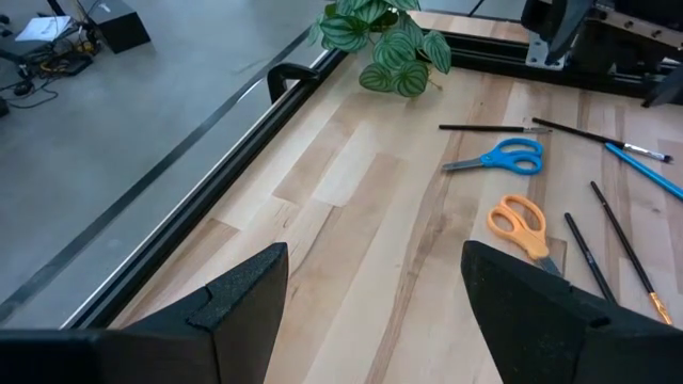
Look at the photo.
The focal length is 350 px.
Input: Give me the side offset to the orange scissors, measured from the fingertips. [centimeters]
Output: right: 16.5 cm
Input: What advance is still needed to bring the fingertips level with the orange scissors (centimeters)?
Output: 20.5 cm
